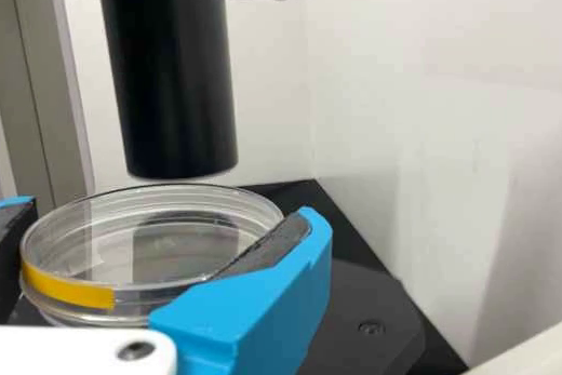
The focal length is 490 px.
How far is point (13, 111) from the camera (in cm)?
29.0
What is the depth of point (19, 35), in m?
0.285
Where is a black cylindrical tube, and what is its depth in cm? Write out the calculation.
Location: (147, 51)
Endpoints: (115, 84), (229, 75)
Span in pixels = √((229 − 115)² + (84 − 75)²) = 114 px
True span ≈ 4.5 cm
Distance from the camera = focal length × true span ÷ span in pixels = 490 × 4.5 ÷ 114 = 19.3 cm
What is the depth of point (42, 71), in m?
0.297
